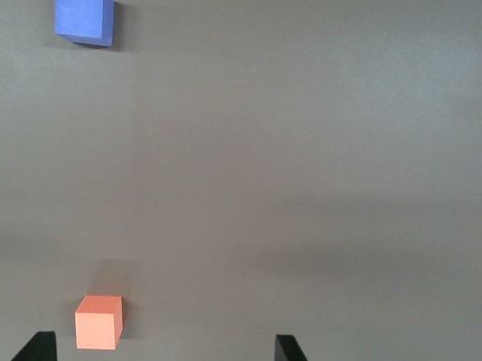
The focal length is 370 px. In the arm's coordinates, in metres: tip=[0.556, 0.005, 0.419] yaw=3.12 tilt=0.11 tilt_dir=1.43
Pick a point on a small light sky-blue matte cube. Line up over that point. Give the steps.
Small light sky-blue matte cube: pixel (83, 7)
Spot straight below the gripper: (186, 184)
Offset right in the picture ≈ -0.124 m
Offset up in the picture ≈ 0.237 m
Picture right, in the arm's axes = (cos(yaw), sin(yaw)) = (cos(3.12), sin(3.12)) = (-1.000, 0.022)
Picture up, in the arm's axes = (-sin(yaw), cos(yaw)) = (-0.022, -1.000)
Move = offset right * picture right + offset up * picture up = -0.124 * (-1.000, 0.022) + 0.237 * (-0.022, -1.000) = (0.119, -0.240) m
Target = tip + move = (0.556, 0.005) + (0.119, -0.240) = (0.675, -0.235) m
Length of the move = sqrt(0.119^2 + (-0.240)^2) = 0.268 m
Lined up already (within 0.02 m)? 0.268 >= 0.02, so no
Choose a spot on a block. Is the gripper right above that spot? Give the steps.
Block: pixel (98, 312)
Spot straight below the gripper: (186, 184)
Offset right in the picture ≈ -0.139 m
Offset up in the picture ≈ -0.190 m
Picture right, in the arm's axes = (cos(yaw), sin(yaw)) = (cos(3.12), sin(3.12)) = (-1.000, 0.022)
Picture up, in the arm's axes = (-sin(yaw), cos(yaw)) = (-0.022, -1.000)
Move = offset right * picture right + offset up * picture up = -0.139 * (-1.000, 0.022) + (-0.190) * (-0.022, -1.000) = (0.143, 0.187) m
Target = tip + move = (0.556, 0.005) + (0.143, 0.187) = (0.699, 0.192) m
Length of the move = sqrt(0.143^2 + 0.187^2) = 0.235 m
Lined up (within 0.02 m)? 0.235 >= 0.02, so no
